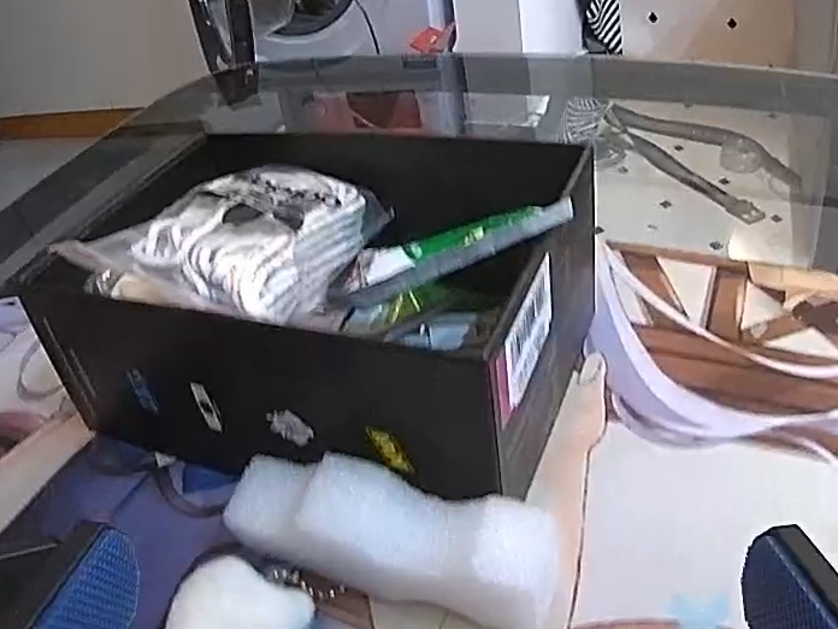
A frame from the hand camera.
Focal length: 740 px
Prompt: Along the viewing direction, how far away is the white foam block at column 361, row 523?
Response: approximately 17.9 centimeters

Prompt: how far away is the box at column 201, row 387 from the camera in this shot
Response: approximately 21.7 centimeters

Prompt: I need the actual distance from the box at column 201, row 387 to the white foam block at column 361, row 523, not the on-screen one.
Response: approximately 7.2 centimeters

